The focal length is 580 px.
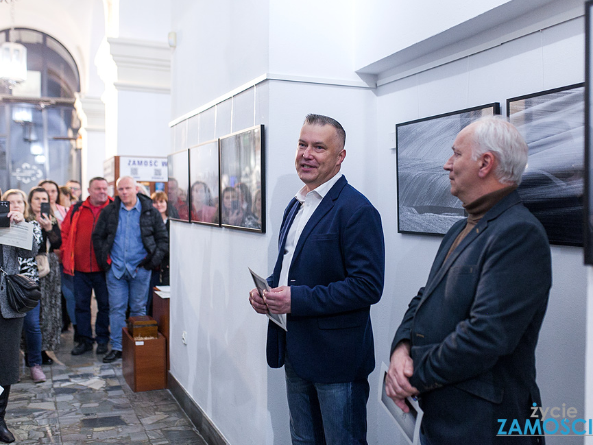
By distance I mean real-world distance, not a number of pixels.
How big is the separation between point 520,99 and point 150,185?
6493mm

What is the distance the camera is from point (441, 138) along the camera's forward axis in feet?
8.39

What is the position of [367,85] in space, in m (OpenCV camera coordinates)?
(0.39, -0.75, 3.12)

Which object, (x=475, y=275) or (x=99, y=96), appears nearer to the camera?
(x=475, y=275)

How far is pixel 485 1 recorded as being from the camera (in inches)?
85.9

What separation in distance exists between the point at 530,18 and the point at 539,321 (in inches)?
48.4

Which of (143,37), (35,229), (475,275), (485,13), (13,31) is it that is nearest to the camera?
(475,275)

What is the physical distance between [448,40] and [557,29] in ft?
1.82

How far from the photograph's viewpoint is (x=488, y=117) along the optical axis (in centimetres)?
161

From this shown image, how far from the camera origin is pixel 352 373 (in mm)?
2246

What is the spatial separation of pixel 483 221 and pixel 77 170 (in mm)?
16528

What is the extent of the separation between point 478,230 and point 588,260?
0.94 ft

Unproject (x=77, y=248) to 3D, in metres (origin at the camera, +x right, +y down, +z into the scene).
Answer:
(-2.28, 0.27, 6.02)

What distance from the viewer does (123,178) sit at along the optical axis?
589cm

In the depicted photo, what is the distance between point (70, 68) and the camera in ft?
53.1

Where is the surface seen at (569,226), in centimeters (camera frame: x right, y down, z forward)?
(93, 1, 196)

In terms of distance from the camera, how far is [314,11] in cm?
298

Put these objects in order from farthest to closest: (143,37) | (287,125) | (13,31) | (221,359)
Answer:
(13,31)
(143,37)
(221,359)
(287,125)

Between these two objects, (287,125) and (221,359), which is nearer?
(287,125)

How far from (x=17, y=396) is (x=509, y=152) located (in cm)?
464

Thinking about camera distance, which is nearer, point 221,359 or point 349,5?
point 349,5

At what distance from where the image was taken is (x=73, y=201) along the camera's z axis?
833 cm

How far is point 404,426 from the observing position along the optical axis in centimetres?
173
